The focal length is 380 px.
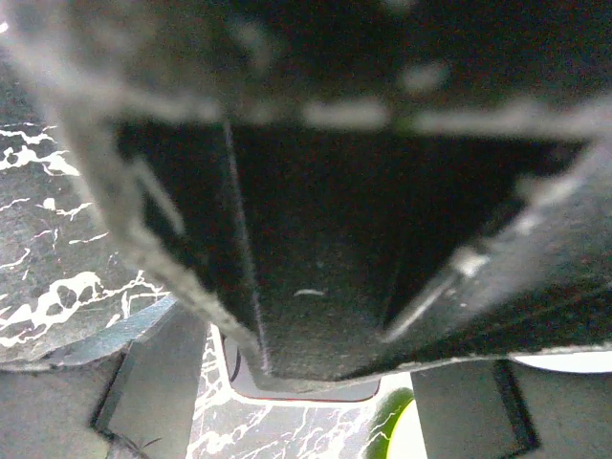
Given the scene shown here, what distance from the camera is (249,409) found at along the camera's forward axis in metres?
0.354

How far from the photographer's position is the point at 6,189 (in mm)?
223

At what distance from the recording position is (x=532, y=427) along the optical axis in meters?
0.060

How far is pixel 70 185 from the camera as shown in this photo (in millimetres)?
246

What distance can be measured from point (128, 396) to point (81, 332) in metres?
0.215

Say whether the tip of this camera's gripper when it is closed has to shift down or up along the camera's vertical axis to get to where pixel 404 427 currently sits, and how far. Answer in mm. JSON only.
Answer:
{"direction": "down", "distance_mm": 260}

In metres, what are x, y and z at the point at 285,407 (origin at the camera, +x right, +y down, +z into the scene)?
(-0.025, 0.181, 0.388)

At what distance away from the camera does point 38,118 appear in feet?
0.765

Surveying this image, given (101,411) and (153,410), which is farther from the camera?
(153,410)

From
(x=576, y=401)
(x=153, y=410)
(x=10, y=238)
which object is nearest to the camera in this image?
(x=576, y=401)

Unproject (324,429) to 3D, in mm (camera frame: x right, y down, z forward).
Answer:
(17, 227, 431)

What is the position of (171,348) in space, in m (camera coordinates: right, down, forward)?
(-0.037, 0.031, 0.101)

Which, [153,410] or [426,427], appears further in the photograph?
[426,427]

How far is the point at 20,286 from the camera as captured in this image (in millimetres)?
229

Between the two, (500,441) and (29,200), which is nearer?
(500,441)

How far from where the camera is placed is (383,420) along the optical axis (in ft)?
1.693

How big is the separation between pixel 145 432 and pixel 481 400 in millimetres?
75

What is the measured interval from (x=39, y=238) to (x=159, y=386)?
0.650 ft

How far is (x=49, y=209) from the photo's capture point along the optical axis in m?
0.238

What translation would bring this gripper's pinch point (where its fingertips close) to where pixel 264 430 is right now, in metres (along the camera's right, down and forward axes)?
(-0.043, 0.176, 0.220)

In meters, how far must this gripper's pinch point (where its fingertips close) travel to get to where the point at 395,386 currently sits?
0.450

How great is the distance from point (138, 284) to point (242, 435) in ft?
0.591

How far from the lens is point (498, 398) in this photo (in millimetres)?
69

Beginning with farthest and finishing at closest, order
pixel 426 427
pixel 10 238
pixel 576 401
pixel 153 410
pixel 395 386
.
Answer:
pixel 395 386 > pixel 10 238 > pixel 426 427 > pixel 153 410 > pixel 576 401

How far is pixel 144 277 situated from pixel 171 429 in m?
0.202

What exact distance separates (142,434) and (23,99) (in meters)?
0.237

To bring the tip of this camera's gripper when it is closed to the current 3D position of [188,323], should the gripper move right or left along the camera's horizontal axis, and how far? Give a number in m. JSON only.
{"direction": "left", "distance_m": 0.036}
